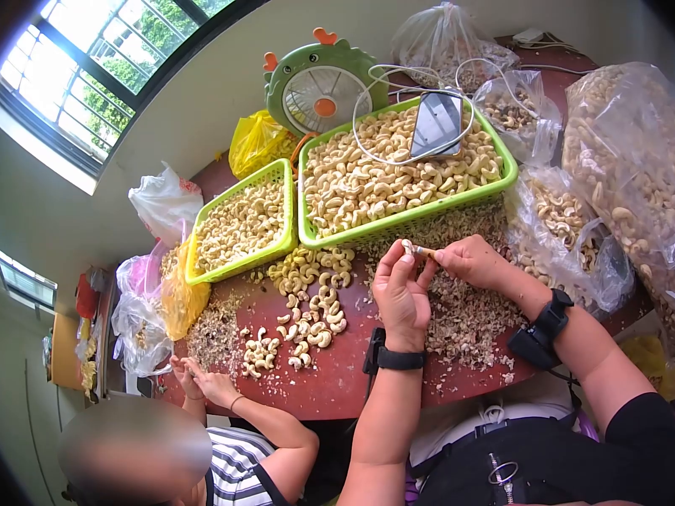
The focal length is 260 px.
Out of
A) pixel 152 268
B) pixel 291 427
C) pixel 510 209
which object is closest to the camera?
pixel 510 209

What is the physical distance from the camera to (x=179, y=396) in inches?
22.18

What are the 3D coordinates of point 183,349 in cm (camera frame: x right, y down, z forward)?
(-42.5, 25.8, 58.4)

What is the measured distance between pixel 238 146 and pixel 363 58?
0.427 m

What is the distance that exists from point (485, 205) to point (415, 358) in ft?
0.826

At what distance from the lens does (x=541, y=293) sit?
0.785ft

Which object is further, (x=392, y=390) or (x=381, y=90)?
(x=381, y=90)

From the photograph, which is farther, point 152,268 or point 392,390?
point 152,268

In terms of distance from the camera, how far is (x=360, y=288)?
428 mm

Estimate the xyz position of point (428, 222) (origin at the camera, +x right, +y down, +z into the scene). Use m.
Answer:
(0.143, -0.049, 0.392)

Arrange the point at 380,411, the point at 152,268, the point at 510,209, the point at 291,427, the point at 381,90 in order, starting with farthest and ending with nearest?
the point at 152,268, the point at 381,90, the point at 291,427, the point at 510,209, the point at 380,411

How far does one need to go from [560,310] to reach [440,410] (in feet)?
0.965

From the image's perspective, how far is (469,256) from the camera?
28.3 cm

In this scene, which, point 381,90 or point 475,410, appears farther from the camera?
point 381,90

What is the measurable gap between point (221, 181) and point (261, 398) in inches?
30.37

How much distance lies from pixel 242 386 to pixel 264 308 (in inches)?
6.87

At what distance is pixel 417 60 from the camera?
1.724ft

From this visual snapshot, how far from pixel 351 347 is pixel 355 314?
54 millimetres

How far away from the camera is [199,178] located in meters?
0.956

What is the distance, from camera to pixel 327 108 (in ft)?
1.515

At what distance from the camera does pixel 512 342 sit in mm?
260

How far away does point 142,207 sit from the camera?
0.699m

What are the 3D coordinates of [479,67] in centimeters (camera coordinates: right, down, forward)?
(33.5, -46.1, 44.1)
